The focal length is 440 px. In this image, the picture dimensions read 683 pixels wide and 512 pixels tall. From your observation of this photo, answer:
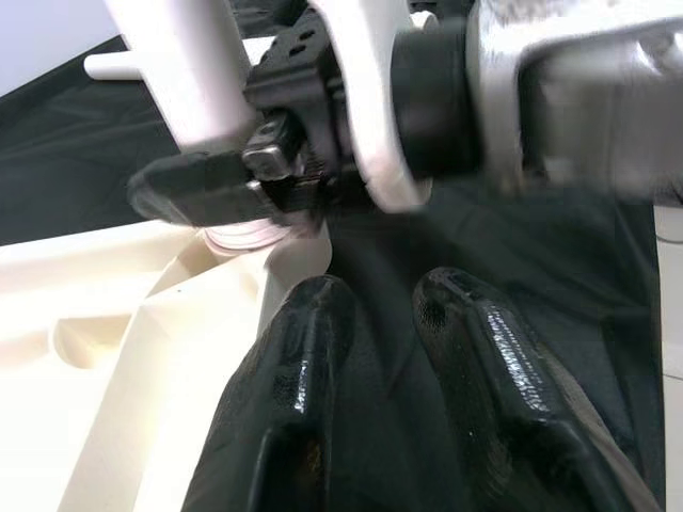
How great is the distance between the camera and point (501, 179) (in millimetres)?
113

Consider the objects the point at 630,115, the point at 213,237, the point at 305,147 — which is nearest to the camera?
the point at 630,115

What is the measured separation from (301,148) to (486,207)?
0.511 ft

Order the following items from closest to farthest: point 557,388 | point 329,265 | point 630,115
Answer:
1. point 557,388
2. point 630,115
3. point 329,265

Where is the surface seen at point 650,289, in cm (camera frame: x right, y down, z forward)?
(13.5, 1.5, 19.0)

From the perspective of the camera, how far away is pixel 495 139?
103 mm

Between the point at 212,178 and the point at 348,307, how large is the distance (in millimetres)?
58

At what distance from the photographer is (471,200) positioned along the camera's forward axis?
25.0cm

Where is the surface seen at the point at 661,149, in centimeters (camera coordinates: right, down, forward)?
(6.5, -2.2, 8.9)

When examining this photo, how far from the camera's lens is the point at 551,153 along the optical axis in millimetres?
101

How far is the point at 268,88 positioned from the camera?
11.4 centimetres

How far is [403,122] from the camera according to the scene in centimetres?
10.5

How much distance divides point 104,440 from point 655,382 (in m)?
0.199

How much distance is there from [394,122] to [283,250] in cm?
8.2

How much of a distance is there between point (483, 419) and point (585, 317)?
150 millimetres

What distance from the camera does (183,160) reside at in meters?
0.130

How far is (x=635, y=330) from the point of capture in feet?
0.592

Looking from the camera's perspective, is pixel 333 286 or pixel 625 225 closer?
pixel 333 286

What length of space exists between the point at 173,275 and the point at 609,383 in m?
0.181

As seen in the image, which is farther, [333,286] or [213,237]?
[213,237]

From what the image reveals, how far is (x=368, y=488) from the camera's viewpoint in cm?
15.6

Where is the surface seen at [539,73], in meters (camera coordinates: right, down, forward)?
(0.041, -0.038, 0.091)

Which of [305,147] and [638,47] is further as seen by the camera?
[305,147]
